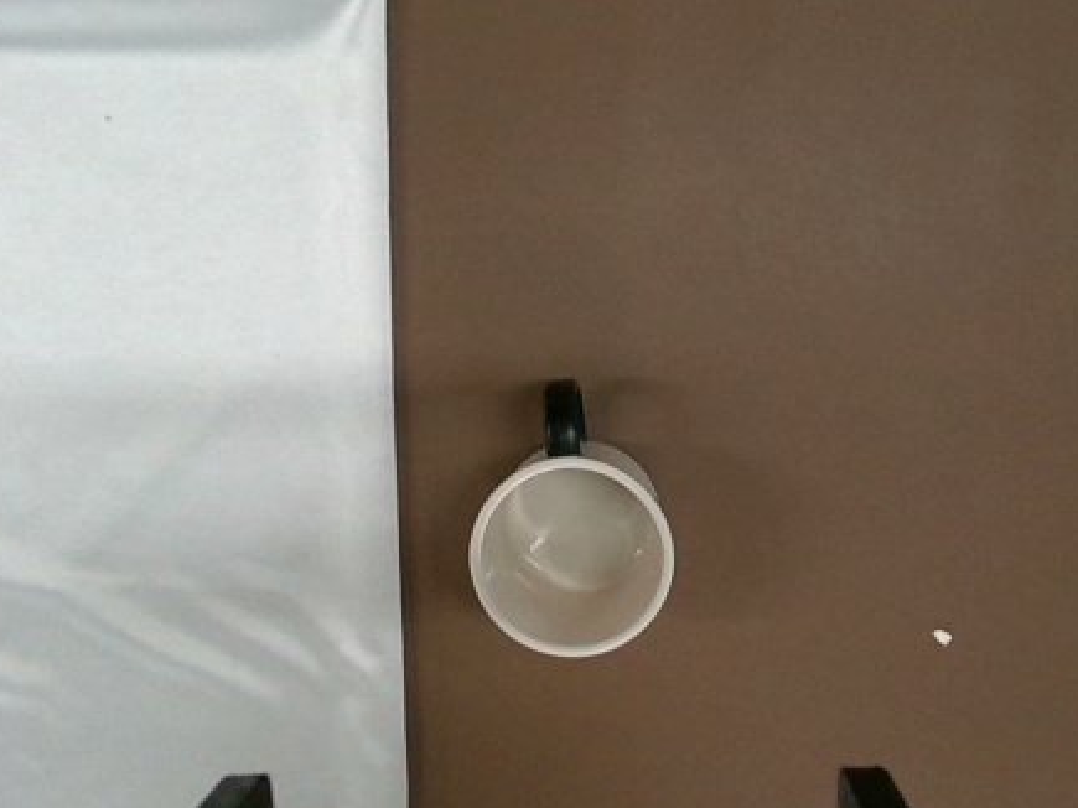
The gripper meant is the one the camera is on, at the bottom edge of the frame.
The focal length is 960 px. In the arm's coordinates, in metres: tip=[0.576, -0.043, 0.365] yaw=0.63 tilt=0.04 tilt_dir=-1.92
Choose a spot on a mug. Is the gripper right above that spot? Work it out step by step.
Mug: at (573, 556)
Spot straight below the gripper: (614, 481)
Gap right in the picture ≈ -0.026 m
Gap up in the picture ≈ -0.058 m
Picture right, in the arm's axes = (cos(yaw), sin(yaw)) = (cos(0.63), sin(0.63)) = (0.808, 0.589)
Picture up, in the arm's axes = (-sin(yaw), cos(yaw)) = (-0.589, 0.808)
Move = gap right · picture right + gap up · picture up = -0.026 · (0.808, 0.589) + (-0.058) · (-0.589, 0.808) = (0.013, -0.062) m
Goal = tip + move = (0.576, -0.043) + (0.013, -0.062) = (0.589, -0.105) m
Length of the move = √(0.013² + (-0.062)²) = 0.063 m
Lined up (within 0.02 m)? 0.063 ≥ 0.02, so no
